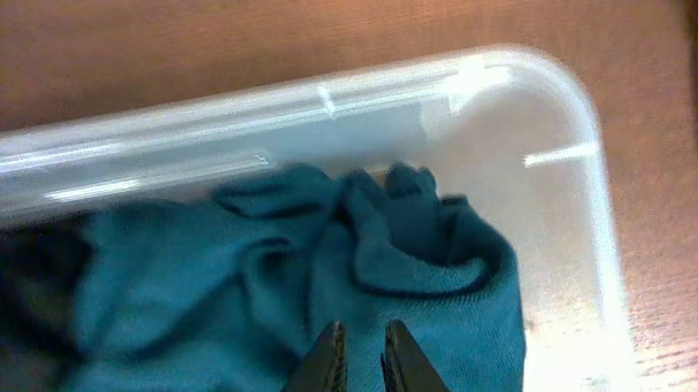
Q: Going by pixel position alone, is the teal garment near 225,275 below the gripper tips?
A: no
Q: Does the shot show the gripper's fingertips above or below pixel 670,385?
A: above
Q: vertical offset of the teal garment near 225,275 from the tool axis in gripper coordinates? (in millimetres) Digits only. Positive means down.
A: 40
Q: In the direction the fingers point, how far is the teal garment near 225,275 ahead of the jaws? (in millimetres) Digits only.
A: 82
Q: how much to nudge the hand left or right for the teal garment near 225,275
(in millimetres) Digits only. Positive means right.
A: -71
